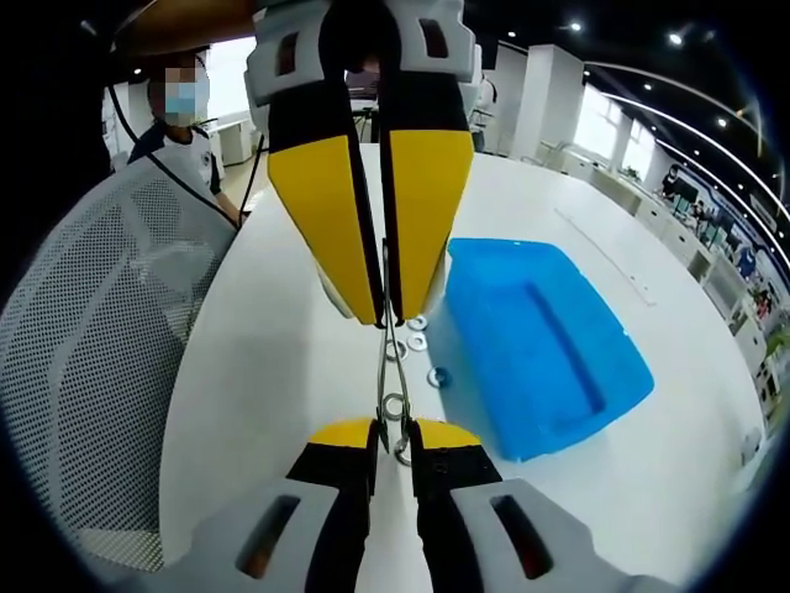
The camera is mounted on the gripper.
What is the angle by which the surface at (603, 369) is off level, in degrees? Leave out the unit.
84
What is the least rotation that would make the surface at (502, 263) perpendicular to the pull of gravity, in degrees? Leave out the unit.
85
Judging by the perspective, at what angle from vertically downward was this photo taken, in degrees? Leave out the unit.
47
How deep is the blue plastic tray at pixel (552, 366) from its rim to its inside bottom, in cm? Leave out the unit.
5.0
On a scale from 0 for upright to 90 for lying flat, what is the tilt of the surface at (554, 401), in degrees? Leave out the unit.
89
